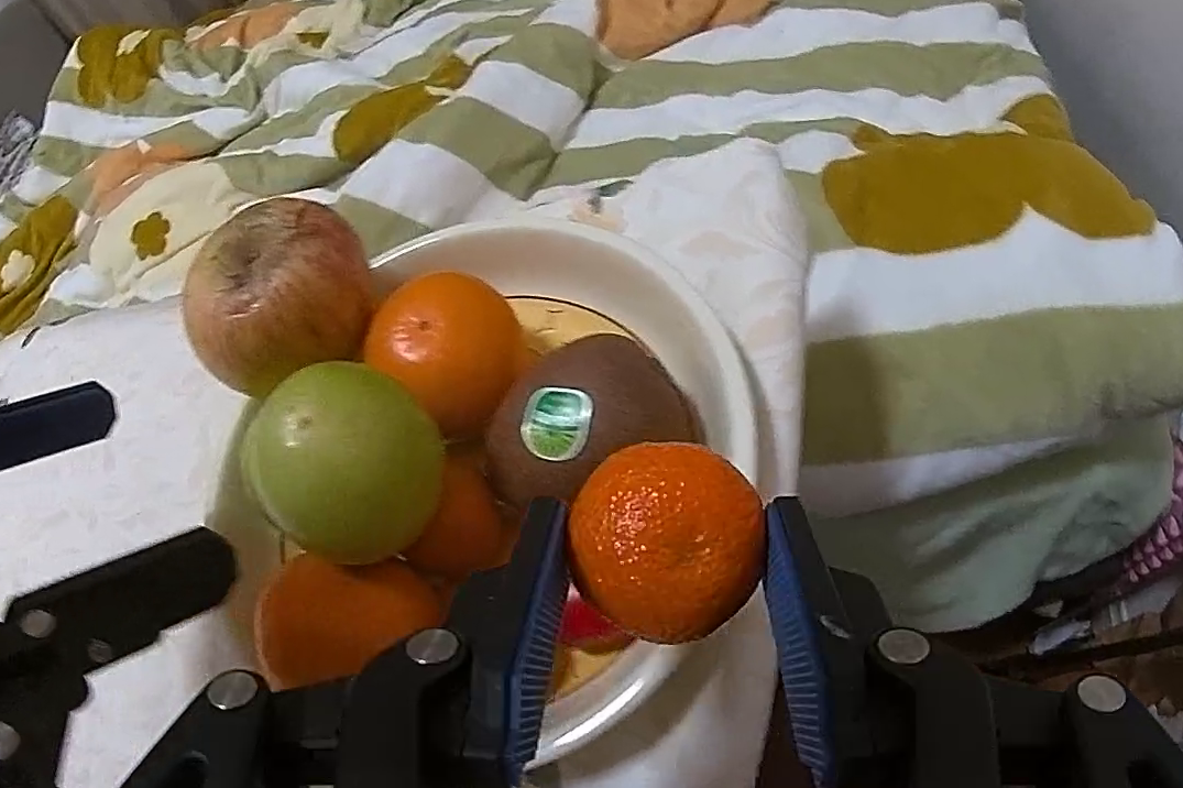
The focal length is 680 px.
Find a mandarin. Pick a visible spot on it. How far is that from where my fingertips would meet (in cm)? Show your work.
Where the fingertips would meet: pixel (667, 535), depth ≈ 12.9 cm
Mandarin: pixel (668, 523), depth ≈ 11.0 cm
Forward = object depth - fingertip depth = 11.0 - 12.9 = -1.9 cm
Right of the fingertips ≈ 0.0 cm
Down from the fingertips ≈ -0.8 cm
Total distance = sqrt(forward^2 + right^2 + down^2) = sqrt((-1.9)^2 + 0.0^2 + (-0.8)^2) = 2.1 cm
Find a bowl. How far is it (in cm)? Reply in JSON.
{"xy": [558, 265], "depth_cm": 25.4}
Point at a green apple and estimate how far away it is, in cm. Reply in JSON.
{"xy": [343, 459], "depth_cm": 14.7}
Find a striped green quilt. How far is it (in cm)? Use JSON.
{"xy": [998, 305], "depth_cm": 35.0}
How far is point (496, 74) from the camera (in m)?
0.624
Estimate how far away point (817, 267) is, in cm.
39.7
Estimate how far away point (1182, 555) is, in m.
0.502
